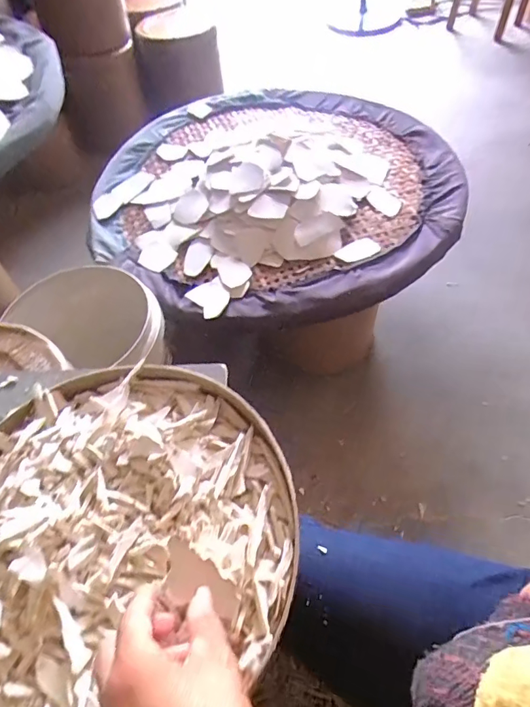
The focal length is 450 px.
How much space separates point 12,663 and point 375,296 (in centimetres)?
72.3

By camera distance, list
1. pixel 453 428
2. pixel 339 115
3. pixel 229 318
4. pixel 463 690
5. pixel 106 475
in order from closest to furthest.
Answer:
pixel 463 690
pixel 106 475
pixel 229 318
pixel 453 428
pixel 339 115

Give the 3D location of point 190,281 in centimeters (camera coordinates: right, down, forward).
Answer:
(-15.1, -14.5, 90.4)

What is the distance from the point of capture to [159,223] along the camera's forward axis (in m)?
0.984

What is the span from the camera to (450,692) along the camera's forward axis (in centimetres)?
21.4

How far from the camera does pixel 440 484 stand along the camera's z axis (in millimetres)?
945

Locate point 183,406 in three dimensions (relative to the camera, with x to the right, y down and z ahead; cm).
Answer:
(-7.8, 5.0, 42.9)

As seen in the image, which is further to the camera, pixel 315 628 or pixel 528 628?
pixel 315 628

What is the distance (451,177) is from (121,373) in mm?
820

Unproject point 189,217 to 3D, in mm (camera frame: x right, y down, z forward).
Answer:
(-162, -292, 960)

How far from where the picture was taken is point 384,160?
1.006 m

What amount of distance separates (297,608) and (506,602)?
0.184 m

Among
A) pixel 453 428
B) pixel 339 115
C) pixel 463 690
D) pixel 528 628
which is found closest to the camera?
pixel 463 690

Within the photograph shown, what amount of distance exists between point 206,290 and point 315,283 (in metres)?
0.209

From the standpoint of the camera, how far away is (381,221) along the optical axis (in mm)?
908

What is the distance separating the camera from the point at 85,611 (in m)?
0.323

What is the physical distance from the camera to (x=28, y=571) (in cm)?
31.9

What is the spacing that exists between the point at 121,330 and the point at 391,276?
523 millimetres

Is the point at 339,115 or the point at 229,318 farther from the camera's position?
the point at 339,115

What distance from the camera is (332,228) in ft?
2.872

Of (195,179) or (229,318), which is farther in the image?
(195,179)

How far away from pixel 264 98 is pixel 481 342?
82.7 cm

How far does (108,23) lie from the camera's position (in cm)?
143.4
